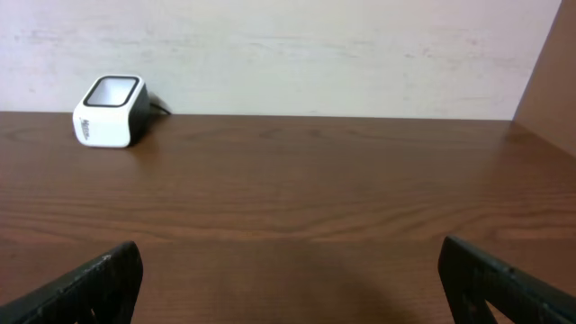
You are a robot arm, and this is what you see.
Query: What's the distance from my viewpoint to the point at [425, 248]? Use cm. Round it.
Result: 31
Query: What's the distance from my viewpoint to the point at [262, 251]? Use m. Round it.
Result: 0.30
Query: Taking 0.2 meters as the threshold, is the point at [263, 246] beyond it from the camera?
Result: Yes
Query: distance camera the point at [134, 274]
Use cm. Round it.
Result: 9
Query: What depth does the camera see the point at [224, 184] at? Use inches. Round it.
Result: 16
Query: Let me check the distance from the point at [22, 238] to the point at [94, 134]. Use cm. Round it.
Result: 20
